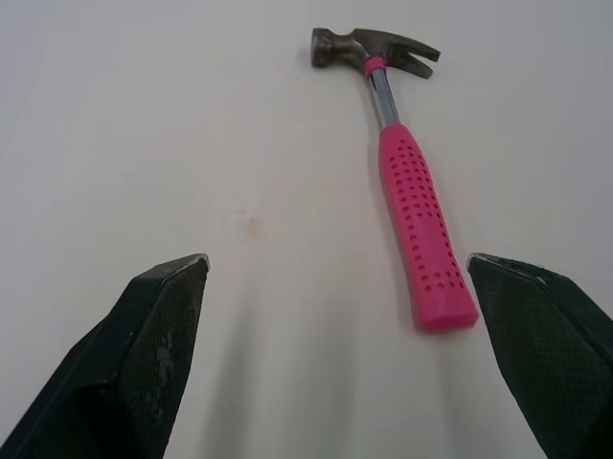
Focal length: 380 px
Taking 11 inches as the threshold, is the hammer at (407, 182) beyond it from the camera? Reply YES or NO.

NO.

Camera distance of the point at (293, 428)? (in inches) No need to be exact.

5 inches.

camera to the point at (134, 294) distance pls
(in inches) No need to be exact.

Depth: 3 inches.

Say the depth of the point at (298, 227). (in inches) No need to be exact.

It's about 7 inches away.

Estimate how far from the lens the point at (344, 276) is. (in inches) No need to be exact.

That's 6 inches.

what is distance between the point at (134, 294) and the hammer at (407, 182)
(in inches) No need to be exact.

It's about 5 inches.

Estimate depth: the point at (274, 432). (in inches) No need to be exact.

5 inches.

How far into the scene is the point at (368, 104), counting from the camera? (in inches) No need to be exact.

Close to 8 inches.

